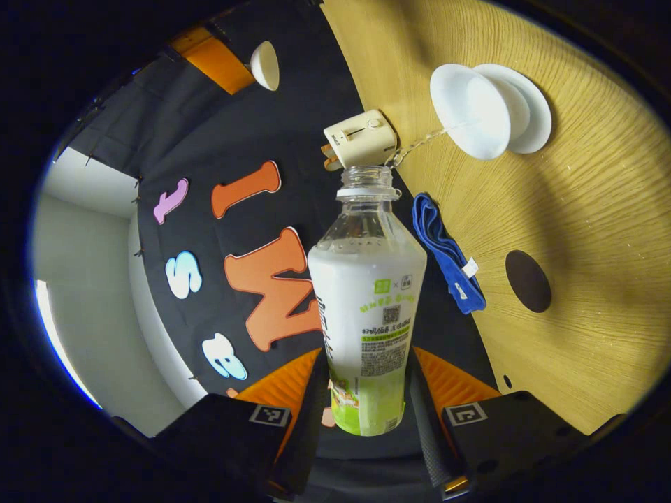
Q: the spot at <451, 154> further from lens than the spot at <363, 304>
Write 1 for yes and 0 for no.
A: 1
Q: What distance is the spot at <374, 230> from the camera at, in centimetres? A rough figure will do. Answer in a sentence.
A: The spot at <374, 230> sits 9 centimeters from the camera.
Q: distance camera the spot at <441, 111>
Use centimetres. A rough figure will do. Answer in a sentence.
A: The spot at <441, 111> is at a depth of 13 centimeters.
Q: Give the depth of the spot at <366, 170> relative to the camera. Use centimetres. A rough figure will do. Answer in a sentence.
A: The camera's distance to the spot at <366, 170> comes out to 9 centimeters.
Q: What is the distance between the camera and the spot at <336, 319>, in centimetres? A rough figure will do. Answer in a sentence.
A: From the lens, the spot at <336, 319> is about 9 centimeters away.
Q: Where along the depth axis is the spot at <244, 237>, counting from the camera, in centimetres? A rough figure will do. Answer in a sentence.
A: Seen from the camera, the spot at <244, 237> lies at a depth of 63 centimeters.
